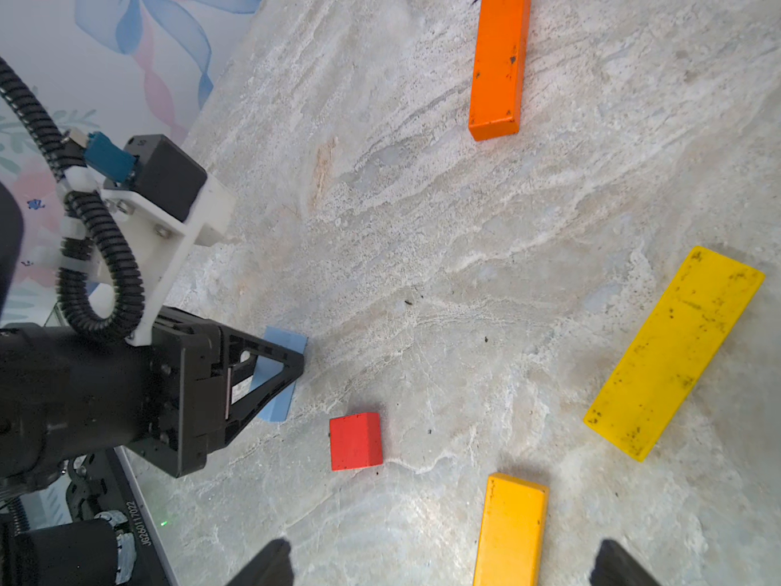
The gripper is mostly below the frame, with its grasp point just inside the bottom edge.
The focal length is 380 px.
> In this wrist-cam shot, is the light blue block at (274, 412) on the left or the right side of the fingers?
left
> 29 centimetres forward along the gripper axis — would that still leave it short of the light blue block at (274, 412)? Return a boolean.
False
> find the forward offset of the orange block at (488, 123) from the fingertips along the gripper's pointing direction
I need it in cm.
19.5
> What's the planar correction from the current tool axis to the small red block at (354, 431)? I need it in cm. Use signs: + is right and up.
[-5.7, -6.1]
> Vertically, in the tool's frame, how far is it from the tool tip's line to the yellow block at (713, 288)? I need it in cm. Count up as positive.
+3.3
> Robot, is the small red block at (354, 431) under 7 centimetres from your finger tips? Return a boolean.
False
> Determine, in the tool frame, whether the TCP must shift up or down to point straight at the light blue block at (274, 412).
down
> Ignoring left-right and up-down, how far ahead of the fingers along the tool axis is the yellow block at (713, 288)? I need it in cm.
9.6
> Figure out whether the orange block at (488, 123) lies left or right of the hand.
right
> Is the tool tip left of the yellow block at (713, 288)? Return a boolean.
True
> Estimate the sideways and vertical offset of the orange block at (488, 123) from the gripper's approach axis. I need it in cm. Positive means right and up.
[+2.3, +9.4]
